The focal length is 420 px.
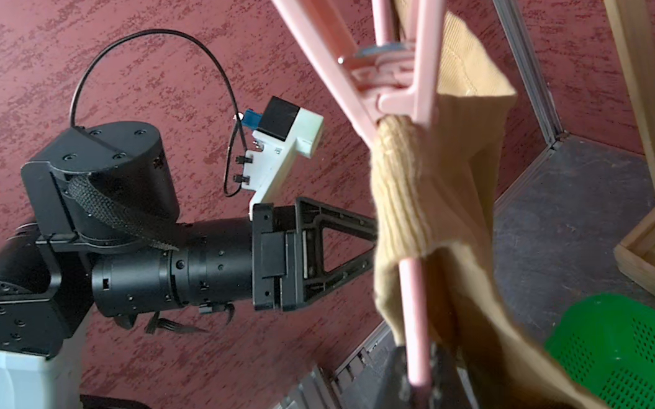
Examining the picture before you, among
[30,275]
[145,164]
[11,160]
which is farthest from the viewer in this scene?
[11,160]

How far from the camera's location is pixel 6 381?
36.0cm

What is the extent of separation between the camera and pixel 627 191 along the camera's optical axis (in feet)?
2.311

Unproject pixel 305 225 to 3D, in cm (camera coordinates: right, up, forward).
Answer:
(-1.2, -1.1, 28.5)

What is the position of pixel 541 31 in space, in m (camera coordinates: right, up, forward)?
(0.441, 0.333, 0.760)

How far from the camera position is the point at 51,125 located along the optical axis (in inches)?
24.83

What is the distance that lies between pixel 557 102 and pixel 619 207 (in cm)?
28.7

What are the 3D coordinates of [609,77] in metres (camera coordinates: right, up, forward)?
(0.537, 0.222, 0.687)

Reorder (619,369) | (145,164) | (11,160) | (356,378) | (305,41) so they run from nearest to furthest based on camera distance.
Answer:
(305,41)
(145,164)
(619,369)
(11,160)
(356,378)

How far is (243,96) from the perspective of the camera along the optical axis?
691mm

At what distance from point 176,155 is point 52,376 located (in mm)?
381

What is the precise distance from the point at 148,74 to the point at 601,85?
796 mm

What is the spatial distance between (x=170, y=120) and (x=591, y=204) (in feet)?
2.472

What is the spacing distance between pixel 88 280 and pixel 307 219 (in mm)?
160

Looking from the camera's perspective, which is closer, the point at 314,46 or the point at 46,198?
the point at 314,46

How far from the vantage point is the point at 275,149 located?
1.117 feet

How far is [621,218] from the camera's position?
2.242 ft

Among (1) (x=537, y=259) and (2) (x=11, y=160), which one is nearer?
(2) (x=11, y=160)

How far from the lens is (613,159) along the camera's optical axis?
767mm

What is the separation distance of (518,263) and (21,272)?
715mm

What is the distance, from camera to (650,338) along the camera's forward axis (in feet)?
1.633

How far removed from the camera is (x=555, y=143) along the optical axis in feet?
3.011

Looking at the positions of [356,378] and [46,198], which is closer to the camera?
[46,198]
